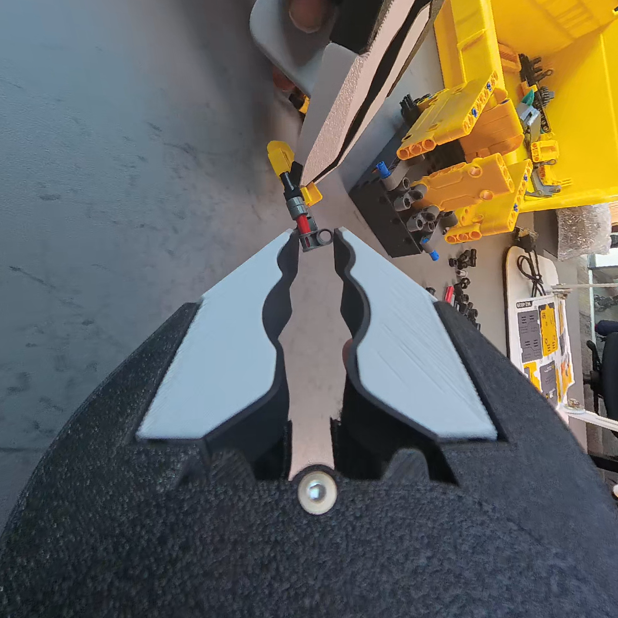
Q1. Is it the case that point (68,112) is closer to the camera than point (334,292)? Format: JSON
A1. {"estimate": true}

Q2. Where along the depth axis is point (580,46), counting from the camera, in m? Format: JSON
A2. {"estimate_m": 0.39}

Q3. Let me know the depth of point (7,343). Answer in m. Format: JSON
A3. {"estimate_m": 0.12}

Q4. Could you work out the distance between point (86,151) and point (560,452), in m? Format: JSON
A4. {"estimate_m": 0.16}

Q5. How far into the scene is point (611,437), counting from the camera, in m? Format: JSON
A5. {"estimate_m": 2.88}

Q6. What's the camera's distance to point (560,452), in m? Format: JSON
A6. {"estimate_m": 0.06}

